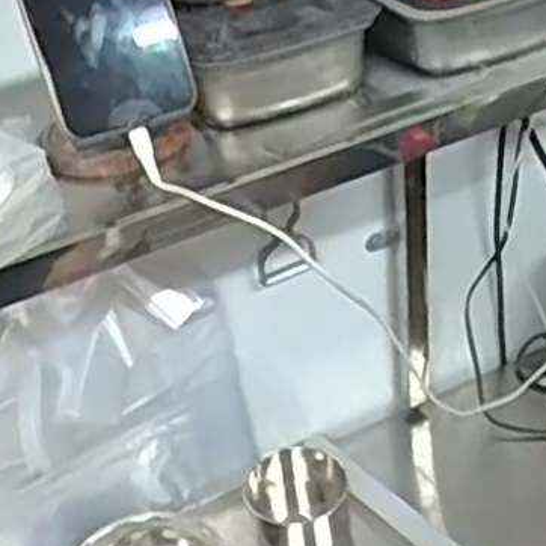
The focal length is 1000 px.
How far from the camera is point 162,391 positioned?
34.90 inches

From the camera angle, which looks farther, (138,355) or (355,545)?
(355,545)

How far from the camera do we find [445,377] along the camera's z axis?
106.4 cm

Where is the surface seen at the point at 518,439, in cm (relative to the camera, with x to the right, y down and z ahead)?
(25.1, 17.1, 101.0)

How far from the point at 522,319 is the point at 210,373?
36.0 cm

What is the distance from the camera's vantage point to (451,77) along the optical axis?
63.7 centimetres

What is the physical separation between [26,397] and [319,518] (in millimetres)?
297

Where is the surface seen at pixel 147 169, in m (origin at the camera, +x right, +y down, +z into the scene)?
(-0.071, -0.057, 0.571)

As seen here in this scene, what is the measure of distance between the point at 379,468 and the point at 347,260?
278 millimetres

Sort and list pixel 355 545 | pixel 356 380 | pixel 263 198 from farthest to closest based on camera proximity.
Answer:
pixel 356 380
pixel 355 545
pixel 263 198

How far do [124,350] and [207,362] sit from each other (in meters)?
0.09

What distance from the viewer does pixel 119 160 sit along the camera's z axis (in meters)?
0.58

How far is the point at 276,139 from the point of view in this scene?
596 millimetres

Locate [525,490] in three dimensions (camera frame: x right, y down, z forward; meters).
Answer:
(0.266, 0.229, 1.033)

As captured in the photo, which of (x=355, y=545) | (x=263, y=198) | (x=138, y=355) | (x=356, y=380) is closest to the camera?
(x=263, y=198)

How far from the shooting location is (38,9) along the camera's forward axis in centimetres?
54.5

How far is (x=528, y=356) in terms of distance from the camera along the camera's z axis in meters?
1.08

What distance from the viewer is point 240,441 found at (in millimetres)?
950

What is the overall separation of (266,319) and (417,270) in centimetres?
18.5

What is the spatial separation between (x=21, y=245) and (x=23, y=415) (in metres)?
0.33

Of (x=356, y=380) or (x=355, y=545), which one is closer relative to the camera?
(x=355, y=545)

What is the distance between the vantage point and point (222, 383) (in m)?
0.91
